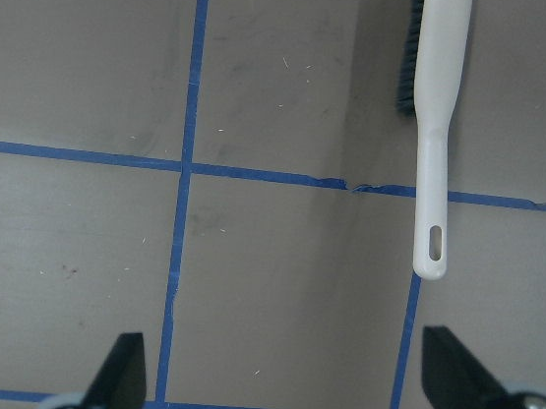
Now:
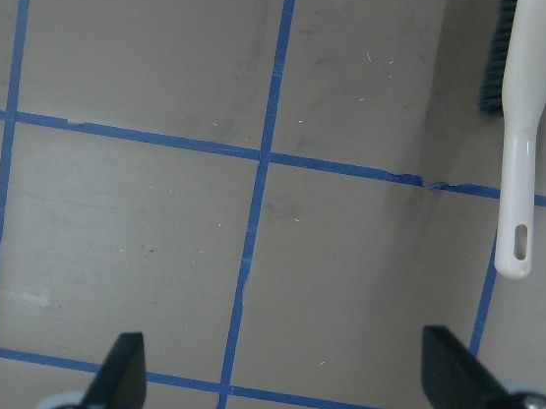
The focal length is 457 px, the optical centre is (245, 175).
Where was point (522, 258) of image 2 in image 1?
[438, 258]
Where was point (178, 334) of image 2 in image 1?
hidden
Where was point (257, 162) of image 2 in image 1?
[179, 174]
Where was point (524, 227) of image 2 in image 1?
[439, 228]
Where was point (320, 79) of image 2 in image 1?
[237, 86]
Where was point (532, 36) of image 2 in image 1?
[439, 39]
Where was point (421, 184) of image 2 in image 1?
[345, 187]
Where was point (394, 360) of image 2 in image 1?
[329, 363]
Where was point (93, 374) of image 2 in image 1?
[21, 402]
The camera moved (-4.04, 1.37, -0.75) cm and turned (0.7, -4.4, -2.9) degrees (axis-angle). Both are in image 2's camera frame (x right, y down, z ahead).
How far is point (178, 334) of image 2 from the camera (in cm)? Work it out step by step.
Match in image 1: hidden, so can't triangulate
Depth ≈ 45.4 cm
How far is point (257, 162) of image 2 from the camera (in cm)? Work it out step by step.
Match in image 1: (179, 174)
Lens distortion: small
Without the rotation = (179, 174) rotated by (-0.7, 4.4, 2.9) degrees = (214, 177)
Shift in x = 214 − 257 = -43 px
Pixels from centre = 214 − 245 = -31 px
Depth = (focal length × move right − pixels from centre × move ahead) ÷ shift = (457 × (-4.04) − (-31) × (-0.75)) ÷ (-43) = (-1846.28 − 23.25) ÷ (-43) = -1869.53 ÷ (-43) = 43.5 cm
